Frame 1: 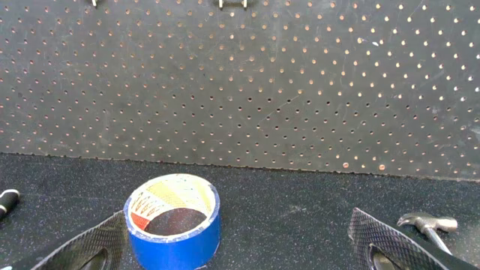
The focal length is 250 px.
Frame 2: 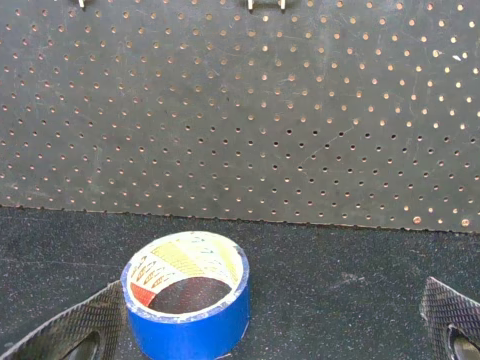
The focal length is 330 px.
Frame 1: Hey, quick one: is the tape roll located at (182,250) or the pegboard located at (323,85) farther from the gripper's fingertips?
the pegboard
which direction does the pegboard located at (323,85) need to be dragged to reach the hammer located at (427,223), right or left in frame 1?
right
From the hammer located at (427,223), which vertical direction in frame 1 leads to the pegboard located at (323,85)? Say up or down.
up
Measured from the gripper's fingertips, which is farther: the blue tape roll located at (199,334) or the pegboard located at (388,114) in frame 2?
the pegboard
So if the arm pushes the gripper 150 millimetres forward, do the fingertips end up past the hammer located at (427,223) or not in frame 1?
yes
